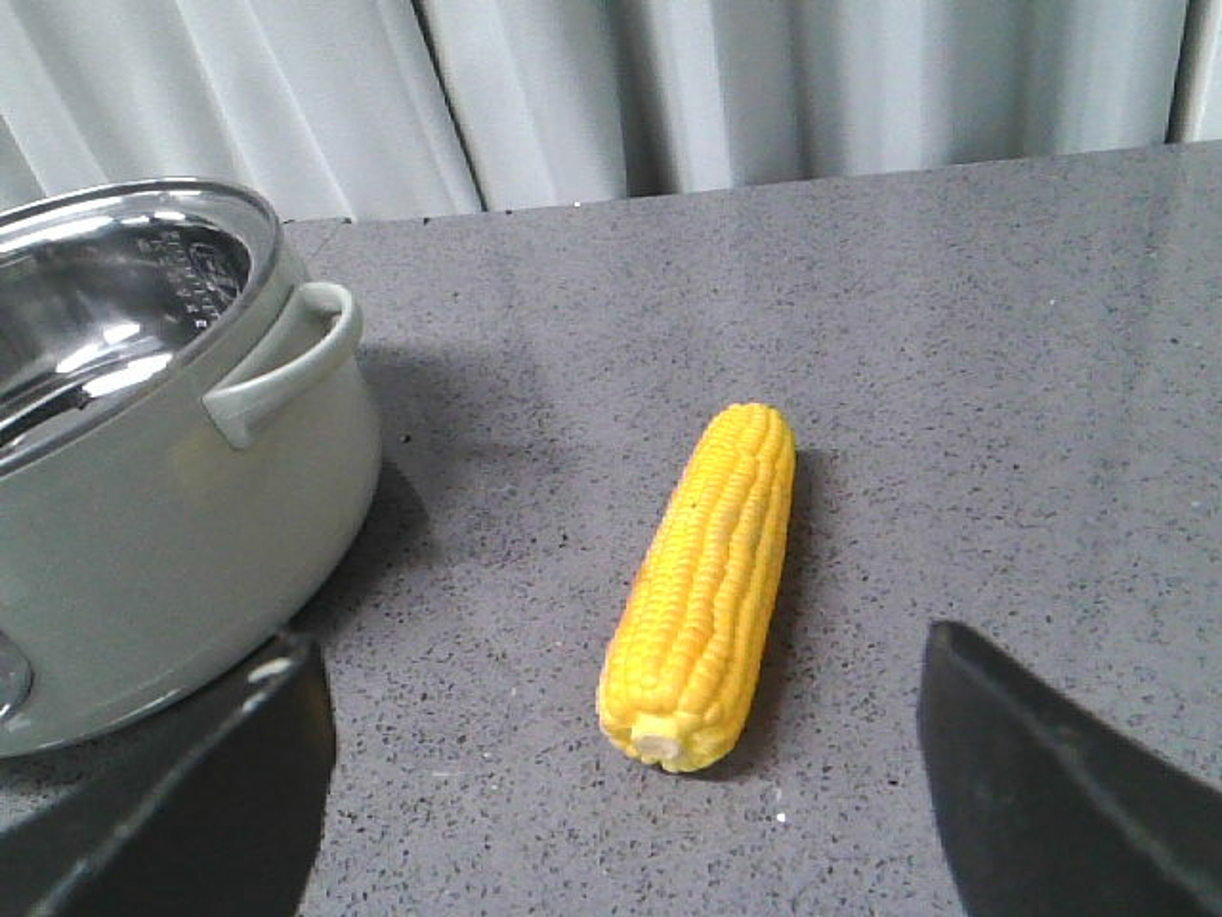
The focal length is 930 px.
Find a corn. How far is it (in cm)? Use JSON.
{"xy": [707, 575], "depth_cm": 31.1}
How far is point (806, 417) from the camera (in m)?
0.437
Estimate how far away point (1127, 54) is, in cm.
54.5
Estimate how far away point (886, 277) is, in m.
0.513
